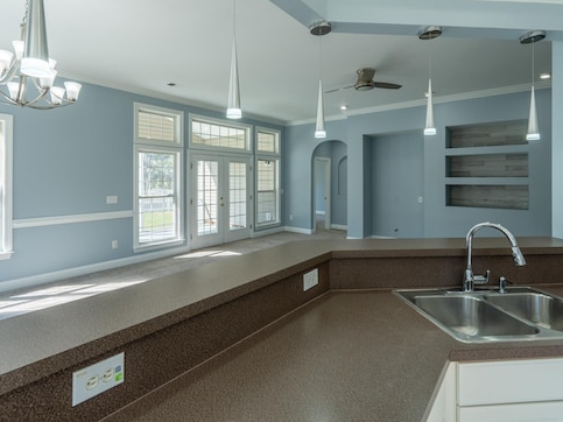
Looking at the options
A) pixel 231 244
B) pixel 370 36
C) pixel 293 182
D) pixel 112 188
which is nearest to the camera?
pixel 370 36

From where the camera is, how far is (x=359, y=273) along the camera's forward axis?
6.17 feet

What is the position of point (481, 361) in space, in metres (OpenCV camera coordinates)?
(0.68, 0.51, 1.24)

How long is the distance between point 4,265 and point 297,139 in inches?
250

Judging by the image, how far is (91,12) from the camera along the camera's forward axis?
110 inches

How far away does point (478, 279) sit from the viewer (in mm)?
1825

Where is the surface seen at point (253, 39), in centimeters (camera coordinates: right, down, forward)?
(-30, -180, 345)

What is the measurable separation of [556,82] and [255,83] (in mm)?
3680

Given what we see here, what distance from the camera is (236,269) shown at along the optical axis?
1.42 meters

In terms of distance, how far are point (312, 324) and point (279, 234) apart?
6936 millimetres

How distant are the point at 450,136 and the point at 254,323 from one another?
19.5ft

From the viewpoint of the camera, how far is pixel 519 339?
4.29ft

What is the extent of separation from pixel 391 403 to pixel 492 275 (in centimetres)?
140

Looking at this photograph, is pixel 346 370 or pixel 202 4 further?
pixel 202 4

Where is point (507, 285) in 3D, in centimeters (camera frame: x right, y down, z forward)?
(122, 40, 196)

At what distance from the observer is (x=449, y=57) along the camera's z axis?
4.06 m

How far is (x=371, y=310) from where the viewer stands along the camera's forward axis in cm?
158

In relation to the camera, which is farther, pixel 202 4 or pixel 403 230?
pixel 403 230

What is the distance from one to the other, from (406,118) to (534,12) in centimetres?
436

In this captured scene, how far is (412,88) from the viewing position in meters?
5.35

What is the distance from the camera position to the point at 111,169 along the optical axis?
16.2 feet

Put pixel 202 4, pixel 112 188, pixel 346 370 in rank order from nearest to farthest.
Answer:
pixel 346 370, pixel 202 4, pixel 112 188

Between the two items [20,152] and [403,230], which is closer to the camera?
[20,152]
